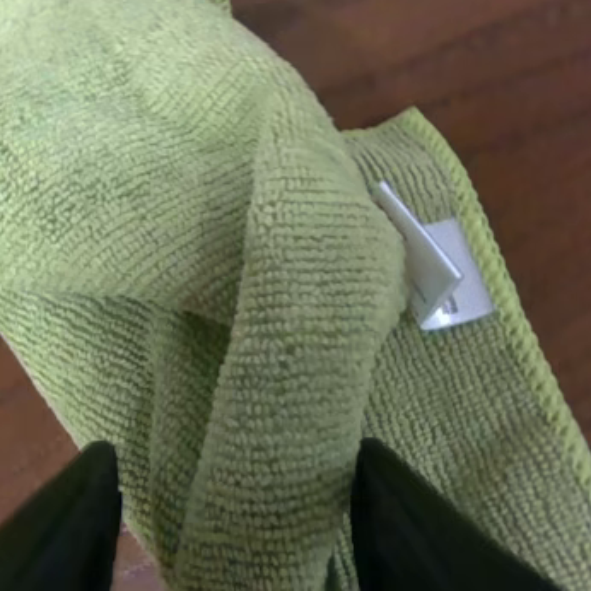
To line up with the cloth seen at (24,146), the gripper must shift left.
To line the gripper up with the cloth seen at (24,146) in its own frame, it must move 5 centimeters up.
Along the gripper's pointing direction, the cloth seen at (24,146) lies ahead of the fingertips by 4 centimeters.
